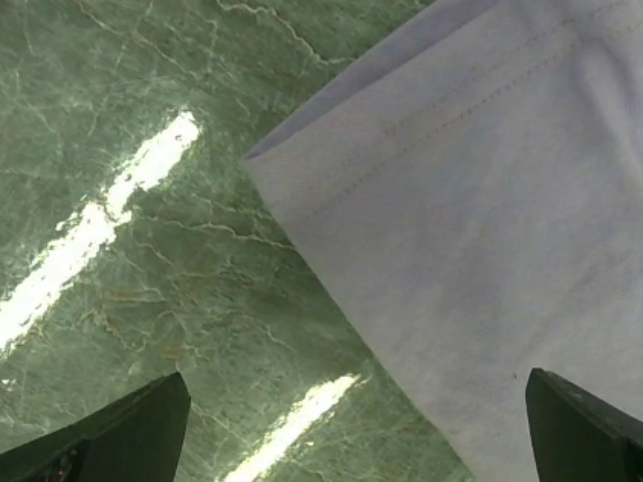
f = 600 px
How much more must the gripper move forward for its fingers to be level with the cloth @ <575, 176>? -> Approx. 2.5 inches.
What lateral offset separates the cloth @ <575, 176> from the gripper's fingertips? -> Estimate: 2.6 inches to the right.
